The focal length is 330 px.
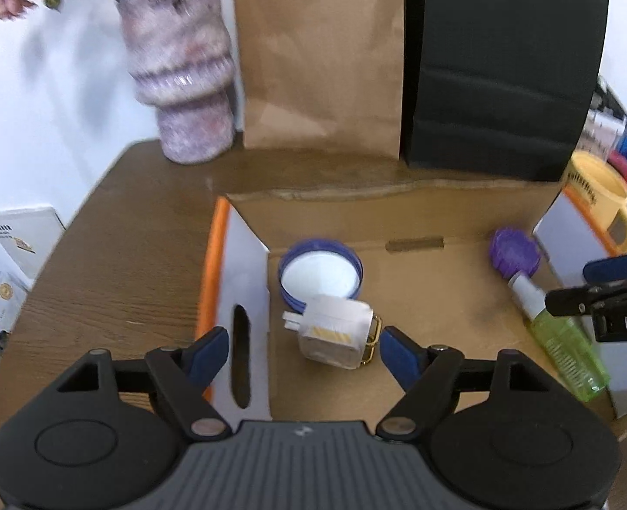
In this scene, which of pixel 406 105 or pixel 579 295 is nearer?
pixel 579 295

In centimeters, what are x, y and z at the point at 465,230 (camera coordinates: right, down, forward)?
(14.3, -2.3, 28.2)

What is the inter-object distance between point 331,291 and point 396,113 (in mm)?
240

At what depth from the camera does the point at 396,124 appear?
365 mm

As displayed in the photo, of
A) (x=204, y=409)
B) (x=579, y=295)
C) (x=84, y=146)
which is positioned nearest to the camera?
(x=204, y=409)

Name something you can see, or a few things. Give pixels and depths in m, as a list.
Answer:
- brown paper bag (319,57): 0.326 m
- purple vase (184,91): 0.312 m
- blue-rimmed lid (319,272): 0.264 m
- small white cube-shaped container (334,331): 0.190 m
- shallow cardboard box (428,309): 0.244 m
- black bag (498,70): 0.276 m

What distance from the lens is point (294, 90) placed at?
361 millimetres

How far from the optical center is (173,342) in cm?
22.8

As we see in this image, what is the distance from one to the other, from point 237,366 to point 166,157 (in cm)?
34.5

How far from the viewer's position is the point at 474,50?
0.872 ft

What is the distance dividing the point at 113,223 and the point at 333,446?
36.4 cm

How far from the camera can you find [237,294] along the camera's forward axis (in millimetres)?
203

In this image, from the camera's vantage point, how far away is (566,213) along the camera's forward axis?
0.809 feet

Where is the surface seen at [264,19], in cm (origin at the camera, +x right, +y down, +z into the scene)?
(-5.7, -27.9, 30.8)

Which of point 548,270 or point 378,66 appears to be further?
point 378,66

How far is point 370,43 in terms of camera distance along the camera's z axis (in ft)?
1.001

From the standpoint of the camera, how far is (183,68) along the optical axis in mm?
292

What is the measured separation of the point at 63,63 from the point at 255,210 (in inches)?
19.49
